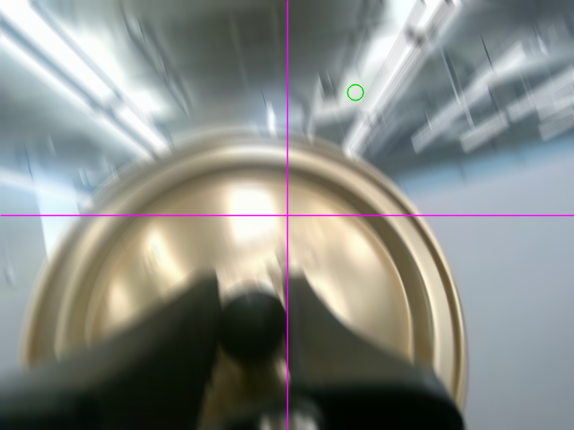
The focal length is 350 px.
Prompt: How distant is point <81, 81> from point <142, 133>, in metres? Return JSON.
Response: {"value_m": 0.8}

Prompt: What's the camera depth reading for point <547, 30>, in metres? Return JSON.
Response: {"value_m": 2.7}

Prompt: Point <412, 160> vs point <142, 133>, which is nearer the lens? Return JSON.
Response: {"value": "point <142, 133>"}

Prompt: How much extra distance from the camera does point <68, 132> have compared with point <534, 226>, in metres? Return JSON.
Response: {"value_m": 2.1}

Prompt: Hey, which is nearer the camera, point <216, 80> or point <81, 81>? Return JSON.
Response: {"value": "point <81, 81>"}

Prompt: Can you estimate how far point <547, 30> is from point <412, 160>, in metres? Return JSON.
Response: {"value_m": 2.5}

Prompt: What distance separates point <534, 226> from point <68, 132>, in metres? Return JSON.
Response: {"value_m": 3.0}

